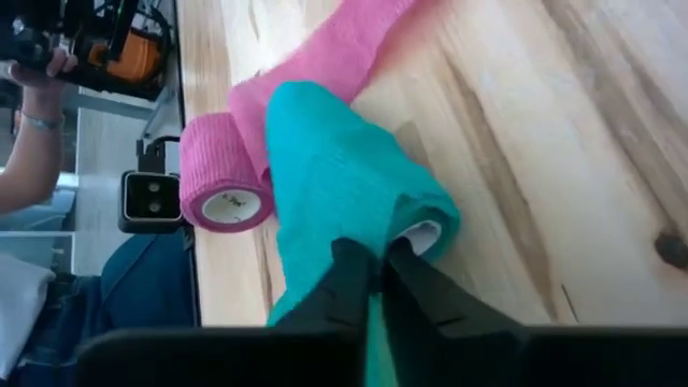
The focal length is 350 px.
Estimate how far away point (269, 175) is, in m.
0.167
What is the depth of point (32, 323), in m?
0.514
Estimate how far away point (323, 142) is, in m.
0.113
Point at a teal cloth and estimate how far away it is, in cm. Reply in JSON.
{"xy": [355, 192], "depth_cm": 10.1}
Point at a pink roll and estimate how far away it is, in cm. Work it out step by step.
Location: (228, 205)
Opposite edges: (187, 127), (242, 230)
Span in pixels = √((242 − 187)² + (230 − 127)²) = 117 px
True span ≈ 6.1 cm
Depth = focal length × true span / span in pixels = 350 × 6.1 / 117 = 18.2 cm
